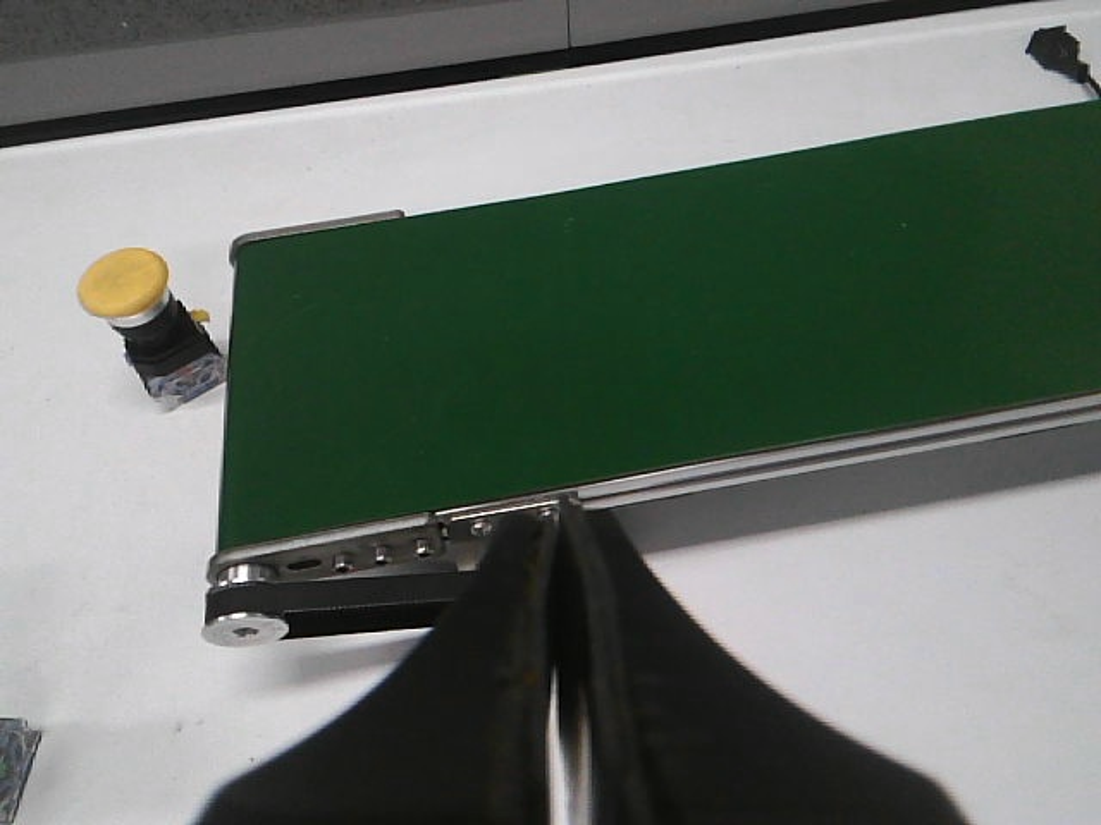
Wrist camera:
closer one (the black plug near (1053, 47), the yellow button near (124, 284)): the yellow button
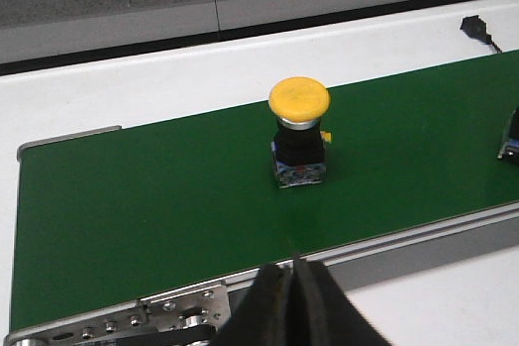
closer one (the green conveyor belt near (135, 212), the black plug near (473, 26)): the green conveyor belt
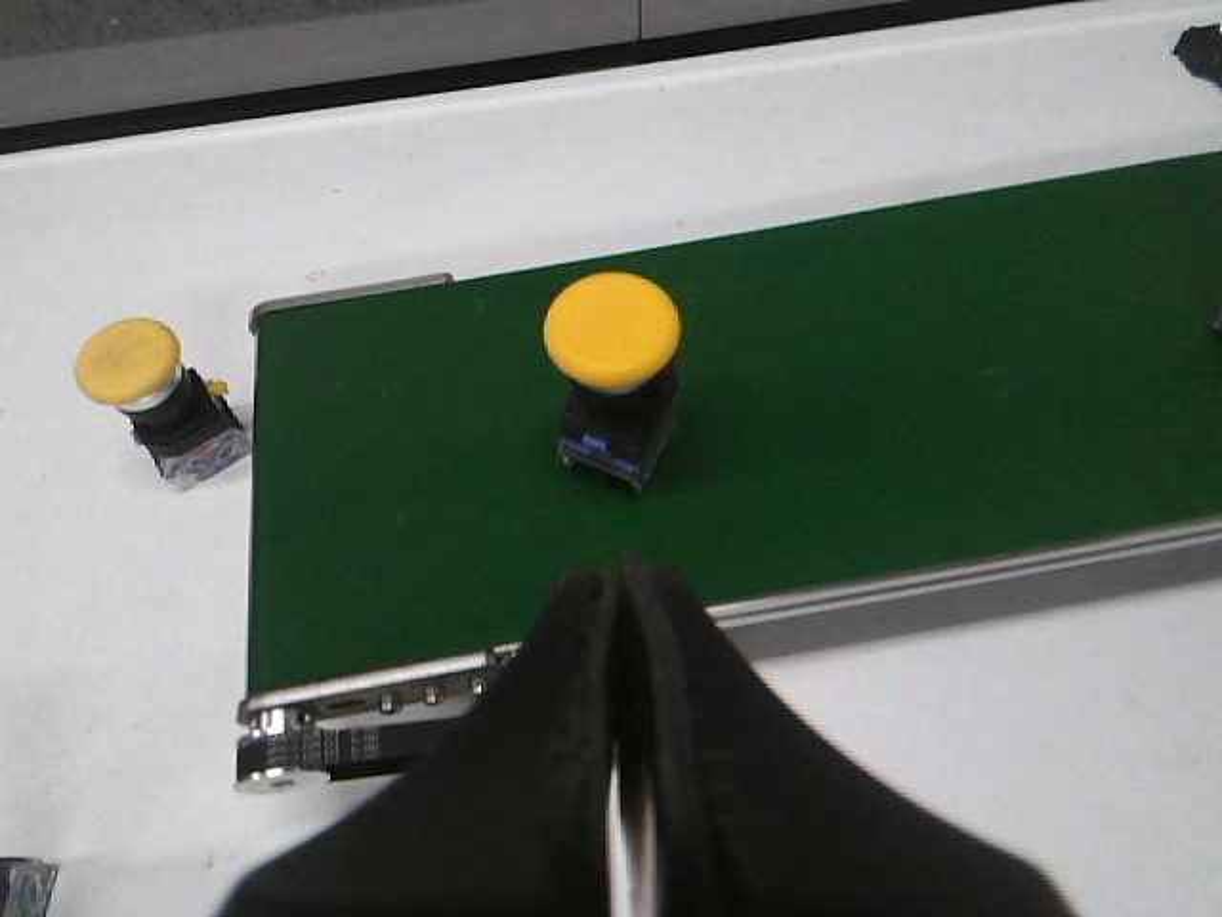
closer one (the green conveyor belt near (974, 377), the yellow button near (613, 325)): the yellow button
